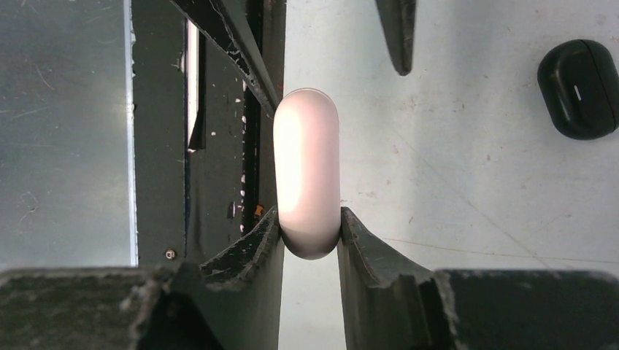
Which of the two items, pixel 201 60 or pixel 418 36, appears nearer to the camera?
pixel 418 36

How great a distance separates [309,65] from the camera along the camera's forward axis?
0.264m

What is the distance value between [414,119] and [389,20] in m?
0.118

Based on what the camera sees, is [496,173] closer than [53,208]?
Yes

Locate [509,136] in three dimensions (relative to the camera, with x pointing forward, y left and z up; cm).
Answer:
(23.3, -14.8, 2.9)

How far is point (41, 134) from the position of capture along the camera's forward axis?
1.115 ft

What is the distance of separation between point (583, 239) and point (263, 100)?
25.0 cm

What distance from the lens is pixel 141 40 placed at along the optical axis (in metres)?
0.295

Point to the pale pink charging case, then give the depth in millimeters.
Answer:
(307, 160), 108 millimeters

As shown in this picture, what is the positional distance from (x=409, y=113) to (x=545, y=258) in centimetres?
15.1

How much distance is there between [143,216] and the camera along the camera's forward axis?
31.6cm

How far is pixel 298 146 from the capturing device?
10.8 cm

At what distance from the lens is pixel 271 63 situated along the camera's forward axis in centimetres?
27.6

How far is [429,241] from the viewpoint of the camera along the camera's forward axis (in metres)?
0.256

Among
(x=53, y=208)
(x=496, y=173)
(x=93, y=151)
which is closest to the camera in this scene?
(x=496, y=173)

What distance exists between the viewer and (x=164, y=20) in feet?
0.940

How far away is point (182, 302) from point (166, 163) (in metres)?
0.293

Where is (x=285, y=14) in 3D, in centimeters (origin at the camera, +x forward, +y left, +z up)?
(26.6, 2.2, 13.7)
